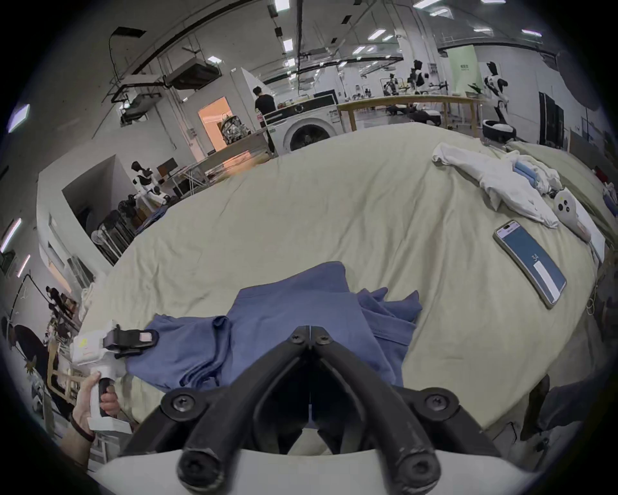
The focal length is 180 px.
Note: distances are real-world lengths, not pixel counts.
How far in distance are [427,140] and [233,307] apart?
0.79m

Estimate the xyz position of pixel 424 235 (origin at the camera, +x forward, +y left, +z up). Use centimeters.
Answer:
(23.5, -17.1, 1.8)

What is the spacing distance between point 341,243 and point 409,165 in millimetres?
311

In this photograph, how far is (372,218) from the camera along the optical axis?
0.30m

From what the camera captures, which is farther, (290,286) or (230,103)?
(230,103)

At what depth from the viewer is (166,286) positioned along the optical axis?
0.36 meters

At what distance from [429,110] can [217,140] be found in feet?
20.57

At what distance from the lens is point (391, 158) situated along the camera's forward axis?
456mm

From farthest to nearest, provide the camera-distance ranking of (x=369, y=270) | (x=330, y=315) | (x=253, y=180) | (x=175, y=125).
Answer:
1. (x=175, y=125)
2. (x=253, y=180)
3. (x=369, y=270)
4. (x=330, y=315)

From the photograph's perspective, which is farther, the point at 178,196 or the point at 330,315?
the point at 178,196

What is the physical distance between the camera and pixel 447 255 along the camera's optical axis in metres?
0.20

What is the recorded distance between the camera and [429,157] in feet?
1.31

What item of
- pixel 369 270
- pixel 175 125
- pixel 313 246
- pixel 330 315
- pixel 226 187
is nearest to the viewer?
pixel 330 315

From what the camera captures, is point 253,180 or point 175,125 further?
point 175,125

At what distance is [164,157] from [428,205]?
260.50 inches

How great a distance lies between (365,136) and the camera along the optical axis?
2.376 feet

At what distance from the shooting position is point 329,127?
128.5 centimetres

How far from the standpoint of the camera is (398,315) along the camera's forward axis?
167mm

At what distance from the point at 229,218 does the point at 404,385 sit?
0.53 metres

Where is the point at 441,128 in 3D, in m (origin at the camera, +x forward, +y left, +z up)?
(0.628, -0.667, 0.598)

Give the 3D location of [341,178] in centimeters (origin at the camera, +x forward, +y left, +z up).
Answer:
(44.7, -8.4, 17.8)

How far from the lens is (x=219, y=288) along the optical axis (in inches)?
11.84

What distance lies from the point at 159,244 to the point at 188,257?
0.32 meters
